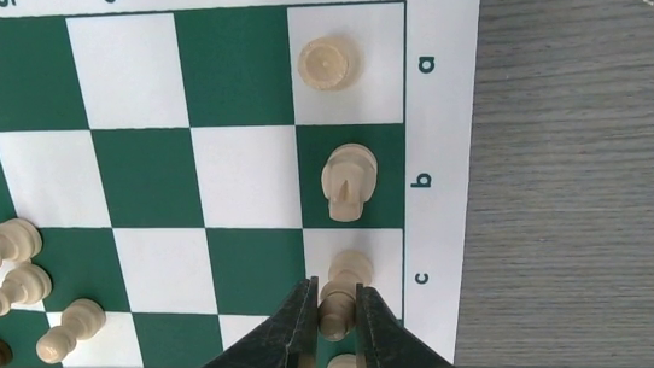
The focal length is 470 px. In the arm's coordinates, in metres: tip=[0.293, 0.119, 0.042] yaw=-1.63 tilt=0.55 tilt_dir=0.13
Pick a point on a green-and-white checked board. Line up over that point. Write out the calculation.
Green-and-white checked board: at (147, 124)
Where the gripper would land: (335, 296)
Offset right in the image ~ -0.069 m
Offset up in the image ~ 0.050 m
Image right, in the arm's axes = (cos(yaw), sin(yaw)) = (cos(-1.63), sin(-1.63)) = (-0.059, -0.998)
Image up, in the arm's axes = (-sin(yaw), cos(yaw)) = (0.998, -0.059)
Move = offset right * image right + offset up * image up = -0.069 * (-0.059, -0.998) + 0.050 * (0.998, -0.059) = (0.054, 0.066) m
Target = tip + move = (0.293, 0.119) + (0.054, 0.066) = (0.347, 0.185) m
Distance to move = sqrt(0.054**2 + 0.066**2) = 0.085 m
Lined up before the move (within 0.02 m)? 0.085 >= 0.02, so no
